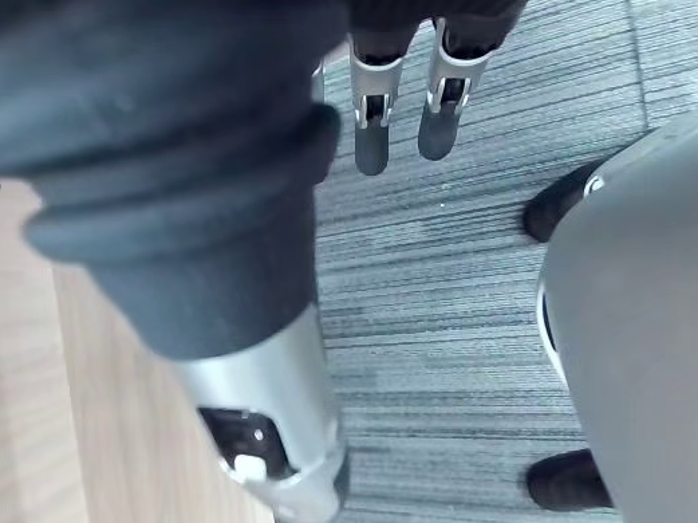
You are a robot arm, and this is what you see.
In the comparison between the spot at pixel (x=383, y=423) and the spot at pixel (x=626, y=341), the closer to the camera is the spot at pixel (x=626, y=341).
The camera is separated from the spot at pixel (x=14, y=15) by 2.7 cm.
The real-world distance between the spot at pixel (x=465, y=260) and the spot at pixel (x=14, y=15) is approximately 57.5 cm.
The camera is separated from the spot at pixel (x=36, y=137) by 3.1 cm.
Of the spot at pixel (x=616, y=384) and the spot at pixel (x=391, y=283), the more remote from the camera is the spot at pixel (x=391, y=283).
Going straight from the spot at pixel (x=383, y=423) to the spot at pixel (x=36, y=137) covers 64.1 cm.
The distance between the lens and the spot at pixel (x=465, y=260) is 57.2 cm.
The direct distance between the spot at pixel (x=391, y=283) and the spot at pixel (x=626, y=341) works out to 45.8 cm.
